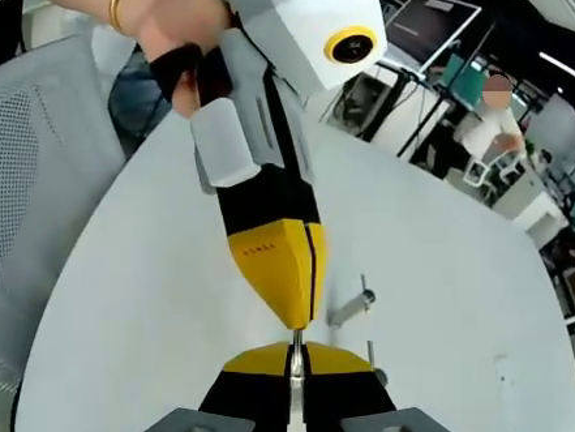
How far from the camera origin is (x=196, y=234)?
266mm

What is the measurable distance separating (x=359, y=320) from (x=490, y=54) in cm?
185.3

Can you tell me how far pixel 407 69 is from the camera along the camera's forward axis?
500mm

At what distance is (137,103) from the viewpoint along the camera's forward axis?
2.372ft

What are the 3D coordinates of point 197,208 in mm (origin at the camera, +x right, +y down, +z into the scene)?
(-97, -9, 287)

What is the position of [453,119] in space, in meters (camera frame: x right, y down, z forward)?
(1.510, -0.883, 2.087)

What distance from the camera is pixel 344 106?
234.4 cm

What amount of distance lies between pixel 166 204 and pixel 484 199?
3675 mm

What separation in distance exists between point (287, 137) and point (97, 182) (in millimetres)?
242

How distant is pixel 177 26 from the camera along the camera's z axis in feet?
0.38

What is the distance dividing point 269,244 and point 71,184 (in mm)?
262

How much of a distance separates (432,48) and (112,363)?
0.75 m

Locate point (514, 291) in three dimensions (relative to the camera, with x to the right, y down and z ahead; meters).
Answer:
(0.506, 0.165, 0.444)

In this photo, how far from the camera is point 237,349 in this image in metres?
0.21

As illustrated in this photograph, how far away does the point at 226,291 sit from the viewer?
23.9 centimetres

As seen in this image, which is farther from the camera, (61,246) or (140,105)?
(140,105)

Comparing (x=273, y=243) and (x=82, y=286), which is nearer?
(x=273, y=243)

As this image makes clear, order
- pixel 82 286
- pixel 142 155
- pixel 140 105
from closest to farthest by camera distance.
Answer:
1. pixel 82 286
2. pixel 142 155
3. pixel 140 105

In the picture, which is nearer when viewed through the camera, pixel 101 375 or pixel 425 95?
pixel 101 375

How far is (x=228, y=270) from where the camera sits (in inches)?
9.99

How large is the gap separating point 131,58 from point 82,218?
2.311ft

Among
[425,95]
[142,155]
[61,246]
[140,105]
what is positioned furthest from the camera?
[425,95]

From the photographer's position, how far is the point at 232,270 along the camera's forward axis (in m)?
0.26
